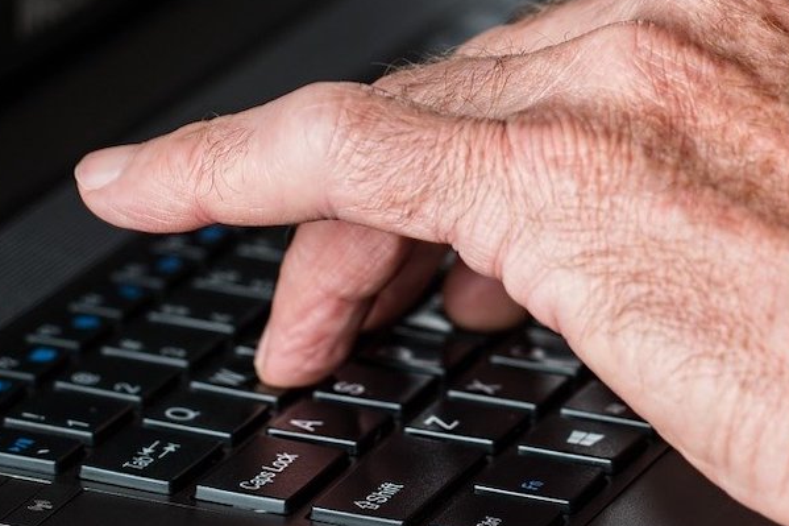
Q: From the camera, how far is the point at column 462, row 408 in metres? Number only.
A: 0.493
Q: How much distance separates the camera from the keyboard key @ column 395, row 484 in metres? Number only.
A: 0.469
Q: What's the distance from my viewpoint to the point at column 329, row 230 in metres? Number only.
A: 0.494
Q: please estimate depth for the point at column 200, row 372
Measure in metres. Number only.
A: 0.503
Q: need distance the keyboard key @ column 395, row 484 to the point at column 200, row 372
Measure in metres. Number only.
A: 0.053
